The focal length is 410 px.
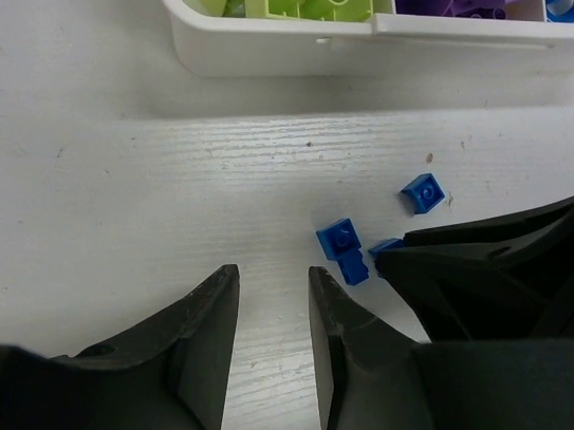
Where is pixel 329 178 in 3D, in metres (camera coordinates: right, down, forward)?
(0.021, -0.018, 0.207)

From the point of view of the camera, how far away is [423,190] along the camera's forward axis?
0.700ft

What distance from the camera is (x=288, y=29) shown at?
0.457 ft

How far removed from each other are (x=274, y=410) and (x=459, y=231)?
0.118 metres

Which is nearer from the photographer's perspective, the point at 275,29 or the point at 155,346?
the point at 155,346

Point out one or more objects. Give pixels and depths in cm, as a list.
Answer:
- white tray (273, 50): 16.0 cm

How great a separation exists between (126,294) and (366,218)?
11.9 centimetres

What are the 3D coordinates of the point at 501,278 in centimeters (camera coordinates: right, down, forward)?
(6.9, 2.0, 13.1)

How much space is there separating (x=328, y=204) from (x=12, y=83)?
143mm

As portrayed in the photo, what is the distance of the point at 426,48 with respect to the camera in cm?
17.4

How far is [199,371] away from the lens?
8.8cm

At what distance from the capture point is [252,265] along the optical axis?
0.632ft

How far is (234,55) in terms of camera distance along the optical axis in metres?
0.162

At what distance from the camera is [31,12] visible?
0.170 meters

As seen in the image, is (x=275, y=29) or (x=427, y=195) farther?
(x=427, y=195)

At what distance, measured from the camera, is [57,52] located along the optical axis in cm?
17.3

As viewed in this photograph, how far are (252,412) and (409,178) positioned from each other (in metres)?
0.142

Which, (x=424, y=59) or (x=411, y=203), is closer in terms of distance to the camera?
(x=424, y=59)
